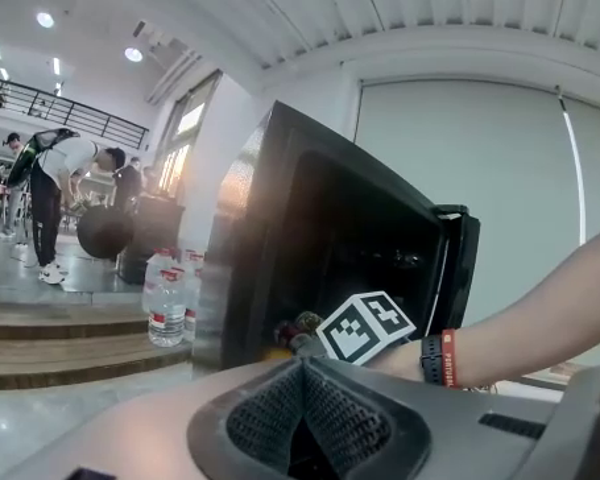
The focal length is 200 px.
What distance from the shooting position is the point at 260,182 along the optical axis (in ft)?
0.576

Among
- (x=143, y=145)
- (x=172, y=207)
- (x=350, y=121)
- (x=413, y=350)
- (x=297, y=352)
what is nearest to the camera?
(x=413, y=350)

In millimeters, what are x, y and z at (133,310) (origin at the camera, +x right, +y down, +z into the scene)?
(-1290, 519, 1228)

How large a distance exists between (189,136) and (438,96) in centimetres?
444.8

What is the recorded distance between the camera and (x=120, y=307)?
3.903 feet

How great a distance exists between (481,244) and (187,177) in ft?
11.689

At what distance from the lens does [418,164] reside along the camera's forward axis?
1.372 m

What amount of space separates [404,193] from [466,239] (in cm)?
18.1

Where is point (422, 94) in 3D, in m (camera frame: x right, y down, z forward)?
(1.072, -1.322, 1.419)

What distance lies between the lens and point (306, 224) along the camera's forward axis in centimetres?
54.9

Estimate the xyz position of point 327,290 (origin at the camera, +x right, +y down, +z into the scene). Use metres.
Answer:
(0.081, 0.148, 0.569)

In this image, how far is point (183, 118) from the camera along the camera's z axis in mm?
4339

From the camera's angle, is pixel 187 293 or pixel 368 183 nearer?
pixel 368 183

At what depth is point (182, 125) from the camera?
4250mm

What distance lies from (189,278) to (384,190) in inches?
61.38

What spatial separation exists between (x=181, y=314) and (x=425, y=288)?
140.6cm

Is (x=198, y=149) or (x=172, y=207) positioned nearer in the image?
(x=172, y=207)

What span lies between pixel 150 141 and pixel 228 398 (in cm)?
659.1

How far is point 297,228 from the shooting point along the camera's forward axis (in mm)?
541

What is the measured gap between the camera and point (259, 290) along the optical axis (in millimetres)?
177

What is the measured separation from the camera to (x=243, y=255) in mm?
173

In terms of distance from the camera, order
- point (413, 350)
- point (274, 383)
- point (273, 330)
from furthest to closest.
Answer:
point (273, 330), point (413, 350), point (274, 383)

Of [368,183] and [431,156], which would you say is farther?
[431,156]
